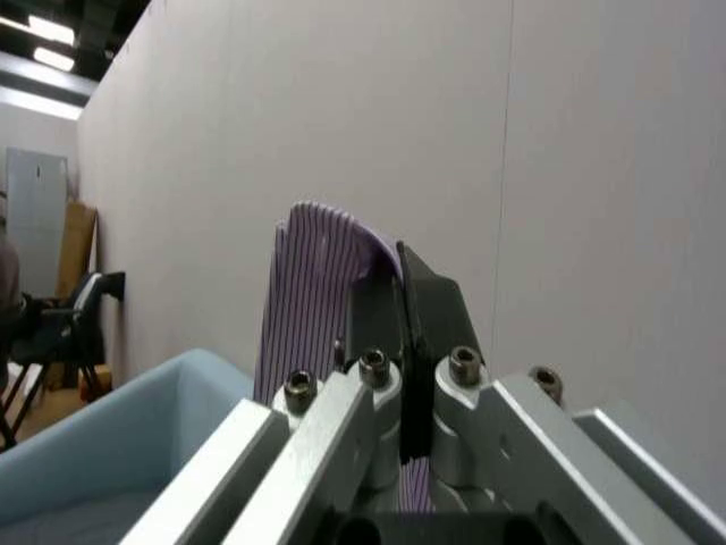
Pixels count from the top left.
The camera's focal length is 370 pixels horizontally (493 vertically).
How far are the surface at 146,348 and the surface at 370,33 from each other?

2031 millimeters

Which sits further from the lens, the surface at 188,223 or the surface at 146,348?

the surface at 146,348

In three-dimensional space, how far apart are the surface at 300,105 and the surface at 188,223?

932 millimeters

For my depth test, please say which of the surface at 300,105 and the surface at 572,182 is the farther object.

the surface at 300,105

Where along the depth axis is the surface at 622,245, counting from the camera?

491 millimeters

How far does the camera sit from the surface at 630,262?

484 millimeters

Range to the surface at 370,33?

842 millimeters

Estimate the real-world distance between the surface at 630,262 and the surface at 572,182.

114 millimeters

